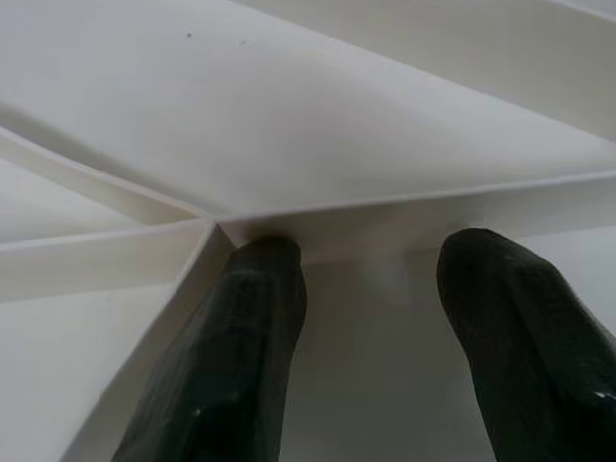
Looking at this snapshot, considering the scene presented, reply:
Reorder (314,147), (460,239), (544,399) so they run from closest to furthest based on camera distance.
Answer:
1. (544,399)
2. (460,239)
3. (314,147)

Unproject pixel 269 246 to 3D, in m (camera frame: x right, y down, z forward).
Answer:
(-0.007, 0.003, 0.085)

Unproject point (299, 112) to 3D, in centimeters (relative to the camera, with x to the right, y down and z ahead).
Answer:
(-0.2, -3.1, 12.8)

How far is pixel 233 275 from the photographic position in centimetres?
7.5

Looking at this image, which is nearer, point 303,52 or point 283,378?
point 283,378

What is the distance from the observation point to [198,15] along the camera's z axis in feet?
0.464

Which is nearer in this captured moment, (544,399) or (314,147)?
(544,399)

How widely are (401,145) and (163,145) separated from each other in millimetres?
59

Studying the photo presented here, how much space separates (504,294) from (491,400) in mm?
18

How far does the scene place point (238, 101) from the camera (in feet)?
0.427

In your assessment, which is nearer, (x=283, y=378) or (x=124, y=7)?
(x=283, y=378)

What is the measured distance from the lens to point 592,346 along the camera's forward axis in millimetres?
59

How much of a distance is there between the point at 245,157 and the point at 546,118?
80 mm

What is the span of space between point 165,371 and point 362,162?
7.3 cm

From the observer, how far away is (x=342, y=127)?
125 mm

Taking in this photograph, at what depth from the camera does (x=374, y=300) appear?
11.0cm

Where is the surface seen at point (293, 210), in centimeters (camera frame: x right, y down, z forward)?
(-0.3, -0.4, 10.3)

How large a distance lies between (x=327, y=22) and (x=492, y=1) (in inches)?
1.82

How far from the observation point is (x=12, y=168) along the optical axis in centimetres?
12.1

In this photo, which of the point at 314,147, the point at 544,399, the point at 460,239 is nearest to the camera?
the point at 544,399

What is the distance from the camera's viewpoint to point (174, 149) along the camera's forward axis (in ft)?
0.404

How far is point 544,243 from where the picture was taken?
119 mm

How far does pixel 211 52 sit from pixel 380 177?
6.1 cm
